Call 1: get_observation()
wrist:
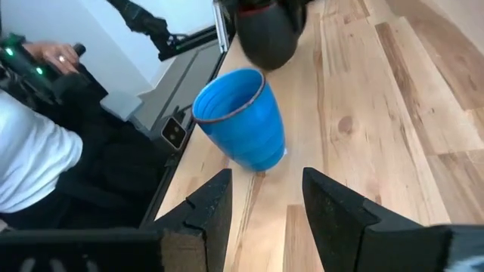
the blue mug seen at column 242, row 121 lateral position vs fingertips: Left: 1.3 centimetres.
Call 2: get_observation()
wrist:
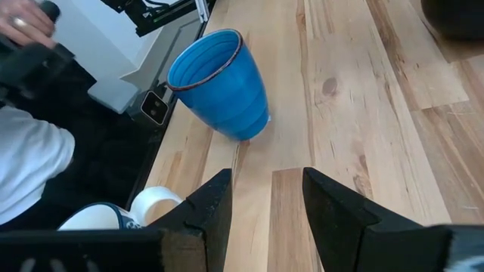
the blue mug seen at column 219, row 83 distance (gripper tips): 13.4 centimetres.
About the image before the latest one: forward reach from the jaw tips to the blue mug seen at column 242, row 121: 13.0 centimetres.
